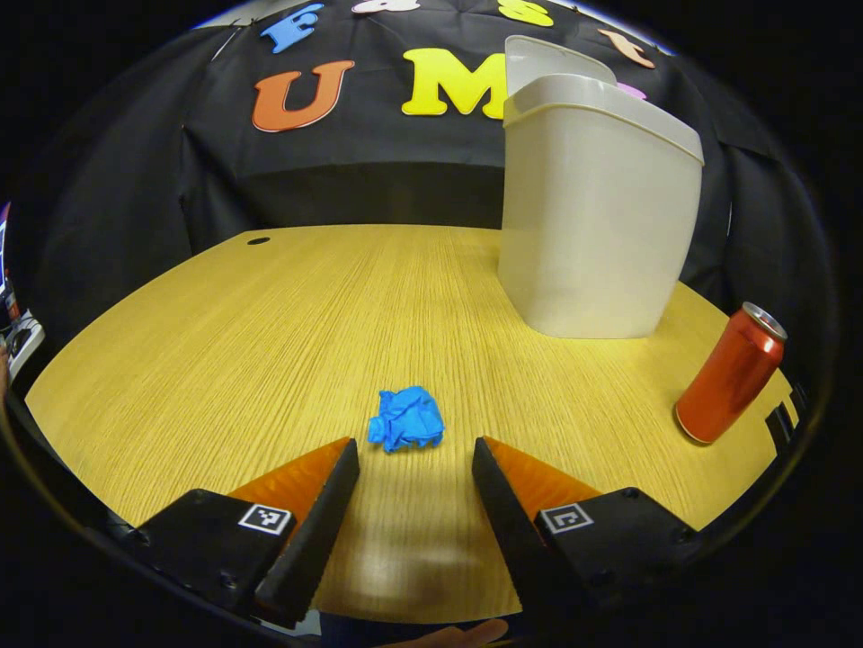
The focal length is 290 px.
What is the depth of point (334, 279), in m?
0.33
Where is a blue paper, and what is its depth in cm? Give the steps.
Location: (408, 421)
Endpoints: (370, 424), (440, 414)
Size in the image = √((440 - 370)² + (424 - 414)²) = 71 px
Actual size ≈ 3.7 cm
Depth = focal length · actual size / size in the image = 290 · 3.7 / 71 = 15.1 cm
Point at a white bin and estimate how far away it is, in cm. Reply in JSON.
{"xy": [604, 154], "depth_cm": 13.5}
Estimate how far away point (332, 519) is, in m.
0.09
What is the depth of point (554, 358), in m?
0.21
